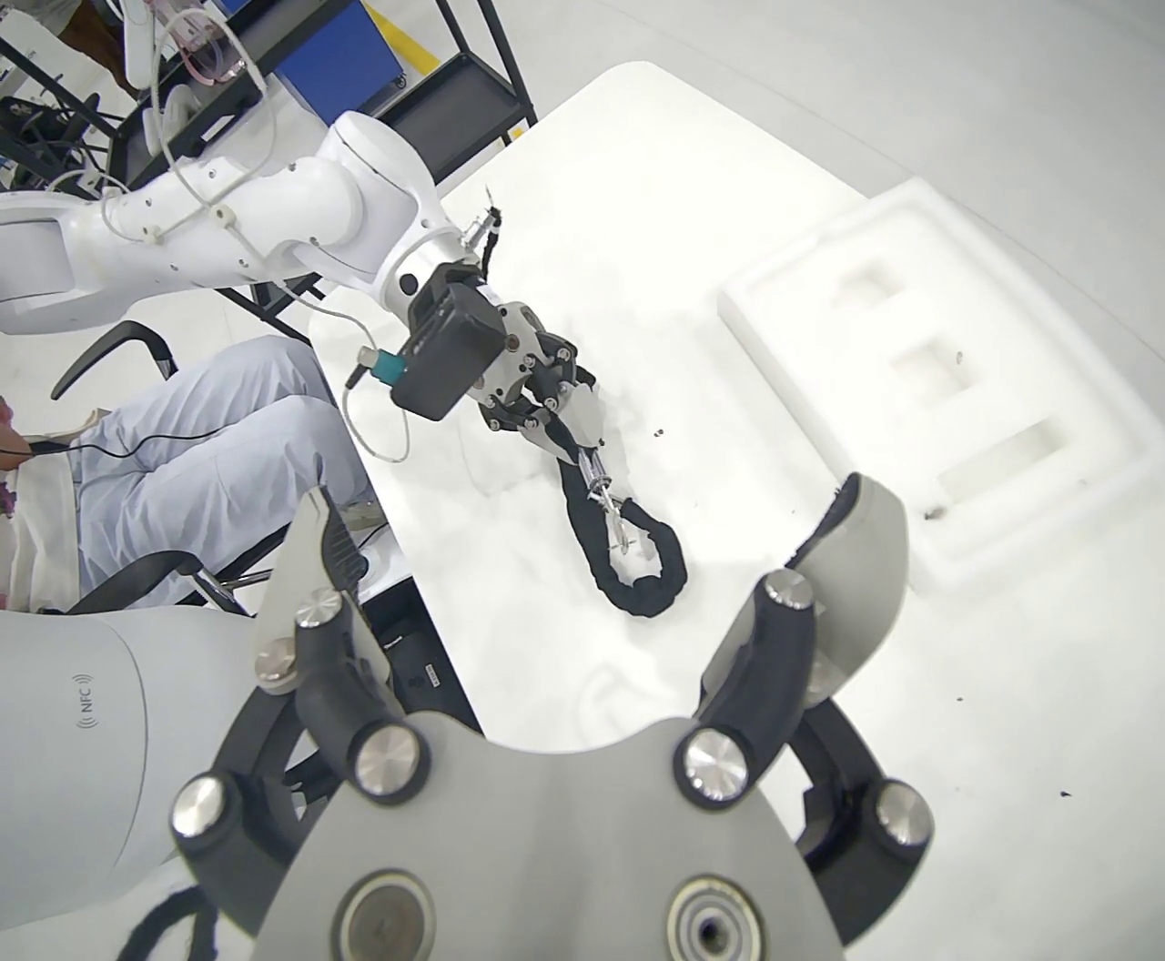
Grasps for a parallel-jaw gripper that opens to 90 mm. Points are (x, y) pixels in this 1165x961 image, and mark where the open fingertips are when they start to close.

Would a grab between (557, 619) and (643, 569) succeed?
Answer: No

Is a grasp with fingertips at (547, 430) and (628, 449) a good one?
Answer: No

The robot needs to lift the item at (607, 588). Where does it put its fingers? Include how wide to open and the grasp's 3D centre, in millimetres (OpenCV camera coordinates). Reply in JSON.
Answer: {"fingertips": [[579, 557], [660, 509]], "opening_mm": 86, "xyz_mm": [42, 68, 396]}

